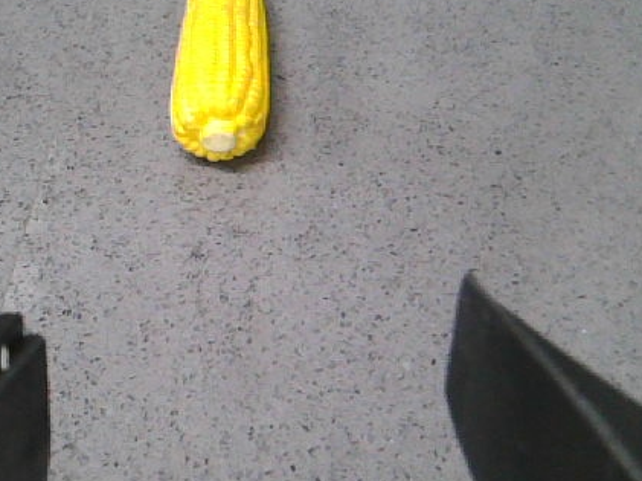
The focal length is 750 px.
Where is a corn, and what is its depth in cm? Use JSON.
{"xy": [221, 80], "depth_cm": 36.9}
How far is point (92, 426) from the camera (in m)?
0.296
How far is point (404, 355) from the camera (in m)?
0.317
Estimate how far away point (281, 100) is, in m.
0.428
